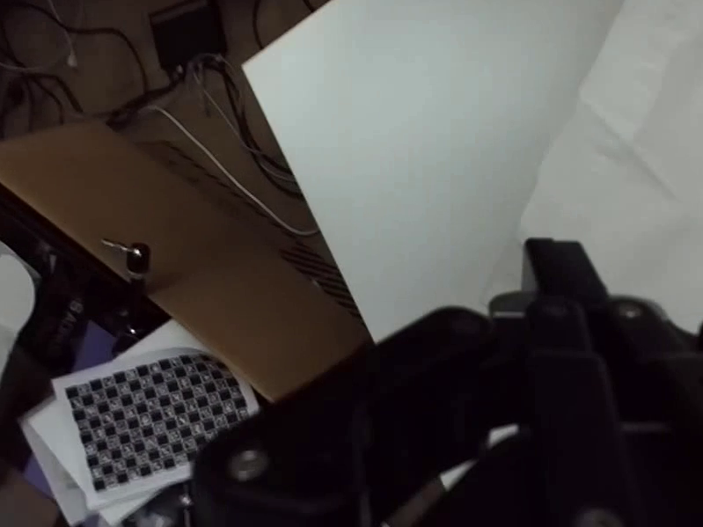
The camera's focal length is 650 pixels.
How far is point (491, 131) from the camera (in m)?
0.524
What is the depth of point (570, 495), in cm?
7.2
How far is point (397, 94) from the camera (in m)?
0.551
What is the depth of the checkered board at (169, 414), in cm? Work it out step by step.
Physical span ≈ 26.3 cm
Edge pixels: (81, 442), (242, 392)
Span in the image = √((242 − 81)² + (442 − 392)²) = 169 px
Distance from the camera = focal length × physical span / span in the image = 650 × 26.3 / 169 = 101.2 cm
